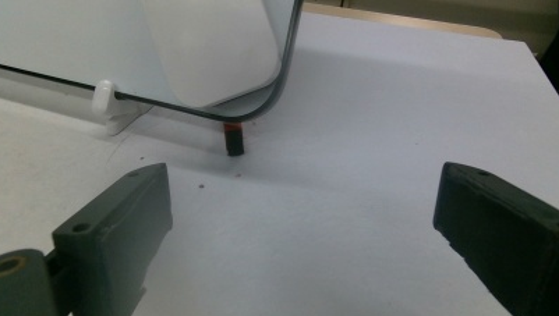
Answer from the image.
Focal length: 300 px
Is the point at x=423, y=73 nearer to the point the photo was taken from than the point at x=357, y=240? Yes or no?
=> No
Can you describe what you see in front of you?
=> I'm looking at a white tabletop between my two dark gripper fingers. A pale panel with a dark edge and a rounded corner juts in from the upper left, with a small white fitting at its edge. Just below the panel is a small red and black object.
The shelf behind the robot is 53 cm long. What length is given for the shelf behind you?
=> 53 cm
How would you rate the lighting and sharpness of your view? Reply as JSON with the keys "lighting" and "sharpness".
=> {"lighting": "dim to moderate, with soft shadows", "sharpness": "slightly soft and grainy"}
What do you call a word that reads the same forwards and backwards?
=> A word that reads the same in both directions is called a palindrome.
